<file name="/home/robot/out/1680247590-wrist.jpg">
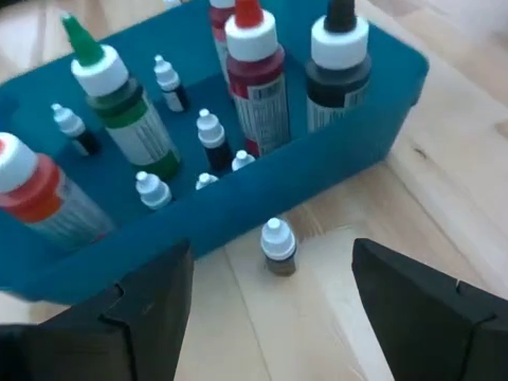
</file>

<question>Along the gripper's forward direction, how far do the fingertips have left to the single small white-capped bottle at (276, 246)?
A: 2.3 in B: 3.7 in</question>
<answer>A</answer>
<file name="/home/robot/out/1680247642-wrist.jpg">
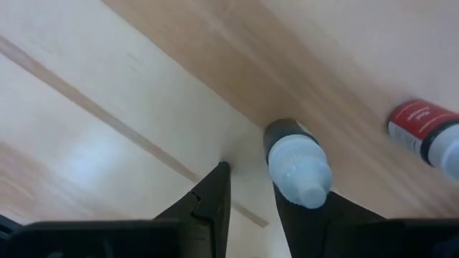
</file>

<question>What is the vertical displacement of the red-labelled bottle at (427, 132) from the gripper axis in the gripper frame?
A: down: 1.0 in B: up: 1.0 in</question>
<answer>B</answer>
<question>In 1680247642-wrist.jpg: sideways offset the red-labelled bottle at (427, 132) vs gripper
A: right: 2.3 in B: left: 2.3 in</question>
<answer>A</answer>
